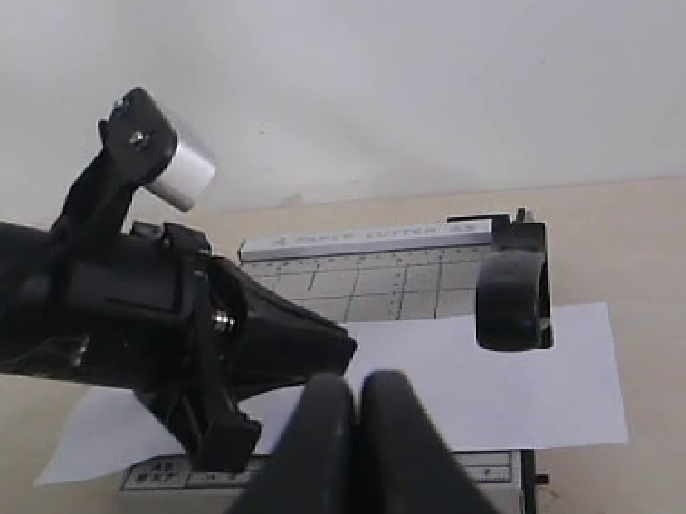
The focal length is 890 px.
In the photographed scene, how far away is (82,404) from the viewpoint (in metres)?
0.468

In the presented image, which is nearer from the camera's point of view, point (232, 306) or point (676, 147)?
point (232, 306)

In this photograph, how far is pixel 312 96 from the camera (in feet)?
2.231

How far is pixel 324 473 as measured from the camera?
9.1cm

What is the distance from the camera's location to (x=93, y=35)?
0.692 m

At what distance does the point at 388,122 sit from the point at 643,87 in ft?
0.614

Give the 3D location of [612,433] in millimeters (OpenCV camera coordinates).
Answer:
(110, 72, 369)

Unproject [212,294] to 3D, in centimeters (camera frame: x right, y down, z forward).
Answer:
(-5.2, 1.5, 35.9)

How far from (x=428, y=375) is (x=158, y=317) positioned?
148 mm

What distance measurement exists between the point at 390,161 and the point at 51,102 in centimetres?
28.2

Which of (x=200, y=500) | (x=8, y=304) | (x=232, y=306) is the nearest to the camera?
(x=8, y=304)

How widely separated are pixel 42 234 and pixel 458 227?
281 millimetres

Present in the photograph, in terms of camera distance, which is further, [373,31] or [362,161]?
[362,161]

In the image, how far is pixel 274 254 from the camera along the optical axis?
0.572m

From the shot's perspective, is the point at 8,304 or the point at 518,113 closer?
the point at 8,304

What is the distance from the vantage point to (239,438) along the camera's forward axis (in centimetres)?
33.2

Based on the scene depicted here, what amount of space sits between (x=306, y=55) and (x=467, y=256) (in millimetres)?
227

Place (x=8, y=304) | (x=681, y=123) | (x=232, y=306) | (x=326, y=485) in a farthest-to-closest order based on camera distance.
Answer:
(x=681, y=123) → (x=232, y=306) → (x=8, y=304) → (x=326, y=485)

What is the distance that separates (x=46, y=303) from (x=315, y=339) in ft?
0.353

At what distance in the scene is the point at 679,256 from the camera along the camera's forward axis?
559mm

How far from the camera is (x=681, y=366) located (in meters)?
0.465

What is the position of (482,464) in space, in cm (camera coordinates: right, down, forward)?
(5.8, 8.5, 37.4)

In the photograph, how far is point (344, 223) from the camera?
68.5cm
